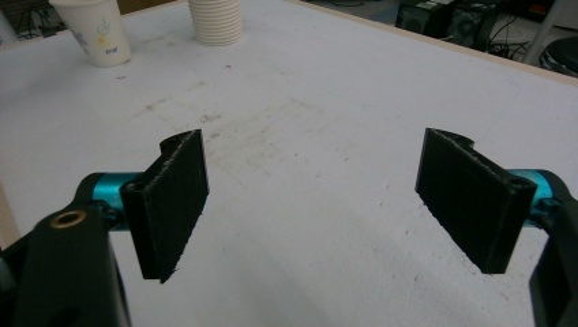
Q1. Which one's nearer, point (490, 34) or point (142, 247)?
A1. Point (142, 247)

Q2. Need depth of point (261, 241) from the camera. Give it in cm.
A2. ~20.3 centimeters

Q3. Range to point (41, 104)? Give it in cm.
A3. ~33.5 centimeters

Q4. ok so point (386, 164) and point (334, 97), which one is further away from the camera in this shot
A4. Point (334, 97)

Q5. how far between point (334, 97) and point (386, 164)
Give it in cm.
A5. ~11.2 centimeters

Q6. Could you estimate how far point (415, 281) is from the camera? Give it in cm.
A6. ~18.1 centimeters

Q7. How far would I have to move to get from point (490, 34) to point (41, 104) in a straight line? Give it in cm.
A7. ~200.4 centimeters

